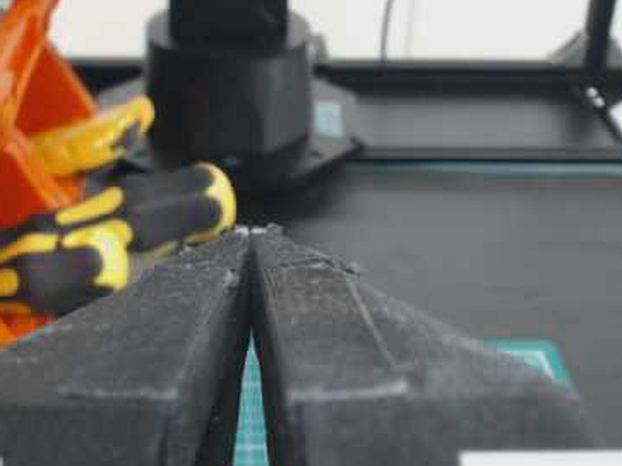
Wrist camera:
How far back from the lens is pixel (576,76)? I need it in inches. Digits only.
37.0

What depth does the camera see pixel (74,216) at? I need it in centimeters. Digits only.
39.3

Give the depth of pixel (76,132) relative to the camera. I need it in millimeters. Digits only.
470

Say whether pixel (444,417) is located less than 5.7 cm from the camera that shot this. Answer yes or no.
No

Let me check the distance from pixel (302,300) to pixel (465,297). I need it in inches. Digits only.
21.9

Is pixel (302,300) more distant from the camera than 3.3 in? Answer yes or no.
Yes

